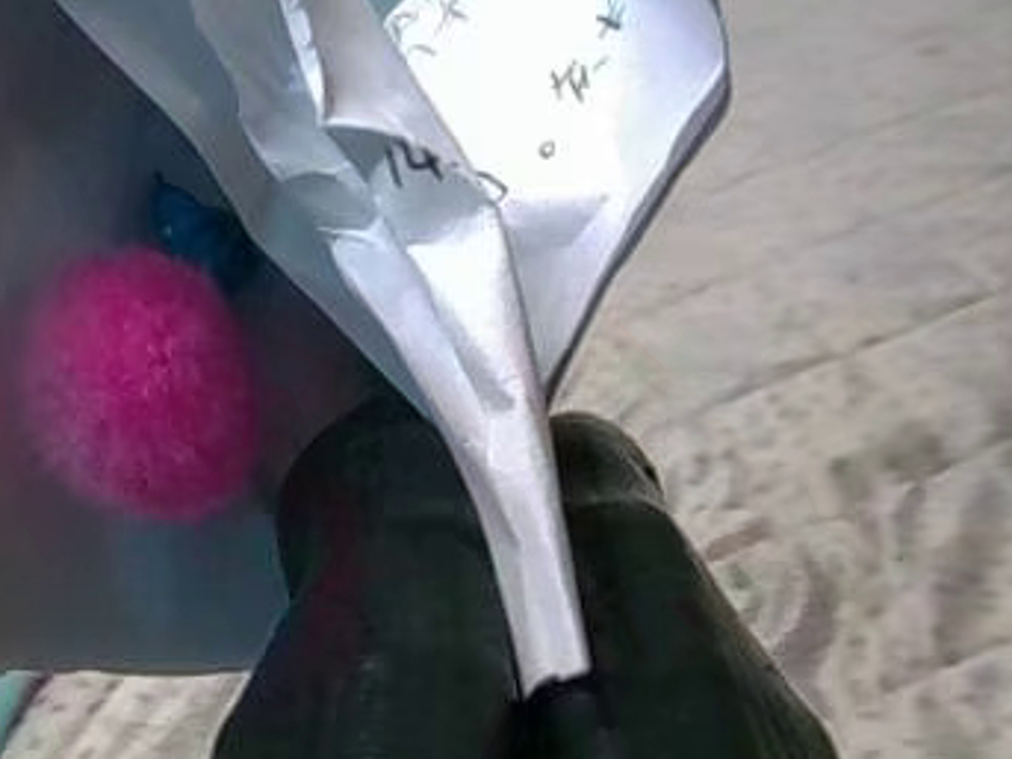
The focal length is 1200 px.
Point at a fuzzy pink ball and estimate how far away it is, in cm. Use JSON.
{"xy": [140, 379], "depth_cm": 9.9}
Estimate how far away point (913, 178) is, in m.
0.731
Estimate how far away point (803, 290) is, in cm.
67.5
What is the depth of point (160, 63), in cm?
8.4
